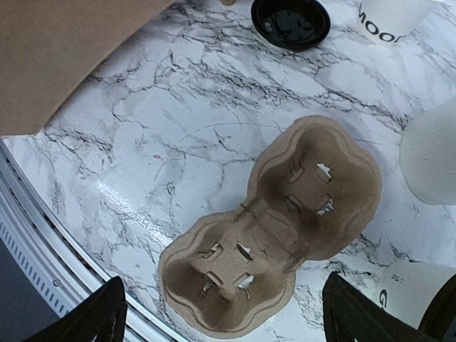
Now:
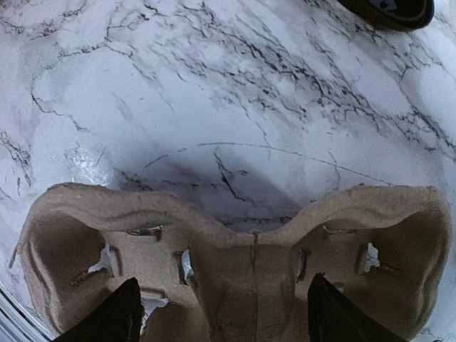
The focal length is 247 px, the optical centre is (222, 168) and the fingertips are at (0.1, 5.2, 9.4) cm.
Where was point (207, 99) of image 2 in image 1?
[208, 105]
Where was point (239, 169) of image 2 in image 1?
[227, 135]
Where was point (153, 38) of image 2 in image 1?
[179, 80]
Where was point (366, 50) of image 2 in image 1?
[290, 65]
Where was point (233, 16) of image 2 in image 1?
[216, 64]
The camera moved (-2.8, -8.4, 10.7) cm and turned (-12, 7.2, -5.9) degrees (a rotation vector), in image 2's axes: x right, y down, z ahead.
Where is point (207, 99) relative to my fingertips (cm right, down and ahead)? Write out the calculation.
Same point in image 1: (208, 105)
Lens distortion: small
With the camera's turn undone = (208, 105) rotated by (12, -7.2, 5.9) degrees = (184, 42)
Shift in y = 42 - 99 = -57 px
Pixels from centre = 42 - 168 = -126 px
Depth = (focal length · move down - pixels from centre · move ahead) / shift = (247 · (-8.4) - (-126) · 10.7) / (-57) = (-2074.8 - (-1348.2)) / (-57) = -726.6 / (-57) = 12.7 cm
Right of the camera ≈ -0.8 cm
Down from the camera ≈ -3.7 cm
Offset = (right, down, depth) - fingertips = (-0.8, -3.7, 12.7) - (0.1, 5.2, 9.4) = (-0.9, -8.9, 3.3) cm
Between the fingers? no
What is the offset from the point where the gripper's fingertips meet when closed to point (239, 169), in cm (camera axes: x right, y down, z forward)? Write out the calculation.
Same point in image 1: (227, 135)
Lens distortion: small
With the camera's turn undone = (227, 135) rotated by (12, -7.2, 5.9) degrees = (202, 79)
Shift in y = 79 - 169 = -90 px
Pixels from centre = 79 - 168 = -89 px
Depth = (focal length · move down - pixels from centre · move ahead) / shift = (247 · (-8.4) - (-89) · 10.7) / (-90) = (-2074.8 - (-952.3)) / (-90) = -1122.5 / (-90) = 12.5 cm
Right of the camera = (x - centre x) · depth / focal length = (239 - 222) · 12.5 / 247 = 0.9 cm
Down from the camera = (y - centre y) · depth / focal length = (169 - 168) · 12.5 / 247 = 0.1 cm
Offset = (right, down, depth) - fingertips = (0.9, 0.1, 12.5) - (0.1, 5.2, 9.4) = (0.8, -5.1, 3.1) cm
Between the fingers? no
